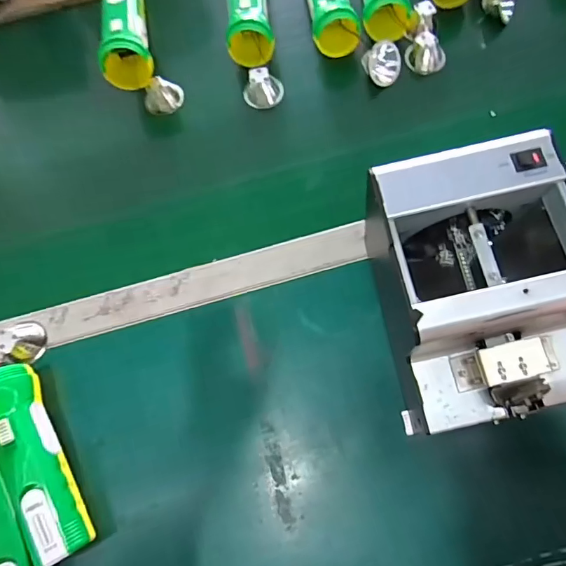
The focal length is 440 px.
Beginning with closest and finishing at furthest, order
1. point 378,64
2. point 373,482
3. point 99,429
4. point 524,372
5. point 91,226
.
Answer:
1. point 524,372
2. point 373,482
3. point 99,429
4. point 378,64
5. point 91,226

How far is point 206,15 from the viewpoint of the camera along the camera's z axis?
56.3 centimetres

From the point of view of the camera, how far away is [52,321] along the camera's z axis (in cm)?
45.9

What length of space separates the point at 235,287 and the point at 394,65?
0.303 metres

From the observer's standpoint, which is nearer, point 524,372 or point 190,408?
point 524,372

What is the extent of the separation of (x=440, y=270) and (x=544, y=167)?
0.130 metres

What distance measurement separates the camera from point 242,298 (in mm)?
414

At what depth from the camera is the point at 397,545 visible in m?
0.354

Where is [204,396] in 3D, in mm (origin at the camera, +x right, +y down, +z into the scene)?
(-69, 104, 411)

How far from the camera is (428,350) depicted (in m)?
0.307

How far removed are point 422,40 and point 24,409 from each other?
1.741 ft

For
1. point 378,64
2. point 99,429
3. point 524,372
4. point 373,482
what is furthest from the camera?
point 378,64

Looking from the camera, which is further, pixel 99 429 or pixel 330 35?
pixel 330 35

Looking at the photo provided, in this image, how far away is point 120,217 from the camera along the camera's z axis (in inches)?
23.33

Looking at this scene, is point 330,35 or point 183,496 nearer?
point 183,496

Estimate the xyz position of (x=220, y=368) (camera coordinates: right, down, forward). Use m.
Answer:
(-0.056, 0.080, 0.413)

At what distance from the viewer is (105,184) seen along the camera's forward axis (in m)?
0.593

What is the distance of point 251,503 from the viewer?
385 mm

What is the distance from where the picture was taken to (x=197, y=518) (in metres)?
0.388

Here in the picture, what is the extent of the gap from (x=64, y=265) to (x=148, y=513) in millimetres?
312

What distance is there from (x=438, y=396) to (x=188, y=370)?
0.745ft

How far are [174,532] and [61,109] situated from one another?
0.522 m

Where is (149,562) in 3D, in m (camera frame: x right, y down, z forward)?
(-0.111, 0.238, 0.386)
